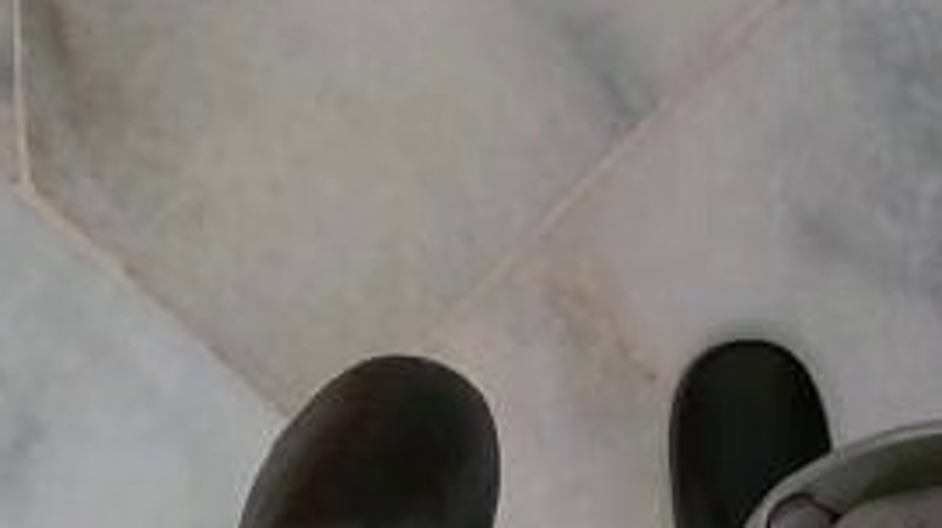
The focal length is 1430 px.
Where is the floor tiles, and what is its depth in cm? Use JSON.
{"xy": [229, 22], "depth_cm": 62.7}
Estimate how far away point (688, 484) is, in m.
0.625
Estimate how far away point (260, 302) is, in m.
0.631
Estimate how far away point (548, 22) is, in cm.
63.2
